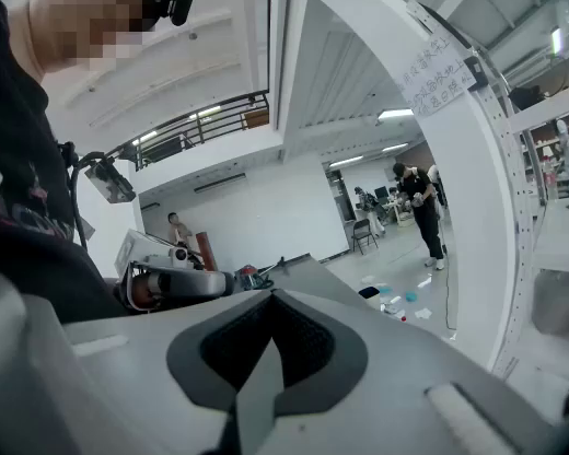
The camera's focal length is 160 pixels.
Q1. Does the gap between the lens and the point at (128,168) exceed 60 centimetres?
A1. Yes.

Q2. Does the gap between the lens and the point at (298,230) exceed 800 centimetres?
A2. No.

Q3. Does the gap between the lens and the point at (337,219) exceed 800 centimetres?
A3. No.

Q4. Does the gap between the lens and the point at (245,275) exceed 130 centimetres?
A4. Yes.

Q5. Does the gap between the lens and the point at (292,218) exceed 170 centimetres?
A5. Yes.

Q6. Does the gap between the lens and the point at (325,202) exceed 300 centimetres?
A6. Yes.

